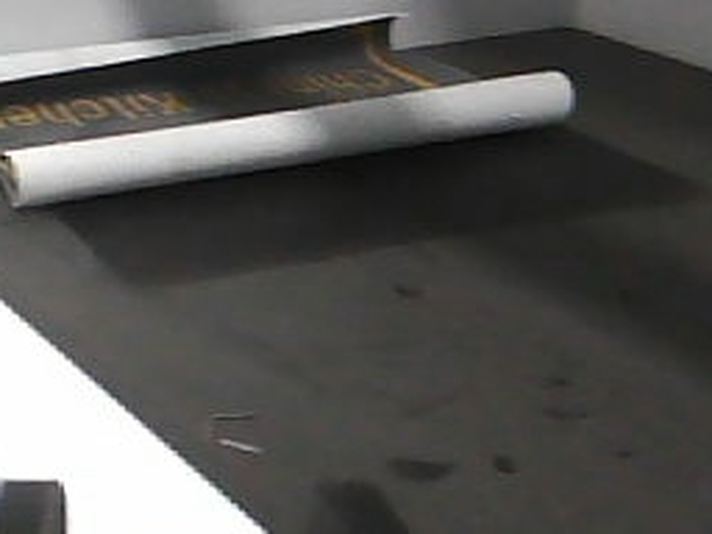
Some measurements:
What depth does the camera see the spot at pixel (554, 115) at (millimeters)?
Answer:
1017 mm or so.
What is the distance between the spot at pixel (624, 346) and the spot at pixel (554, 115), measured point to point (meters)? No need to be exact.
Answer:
Roughly 0.32 m.
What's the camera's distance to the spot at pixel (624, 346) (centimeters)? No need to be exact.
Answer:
Around 74 cm.
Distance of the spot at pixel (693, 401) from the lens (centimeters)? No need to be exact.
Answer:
The spot at pixel (693, 401) sits about 69 cm away.
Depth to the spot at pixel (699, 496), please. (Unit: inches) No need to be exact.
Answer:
24 in, roughly.
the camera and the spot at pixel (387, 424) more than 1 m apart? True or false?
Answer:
false
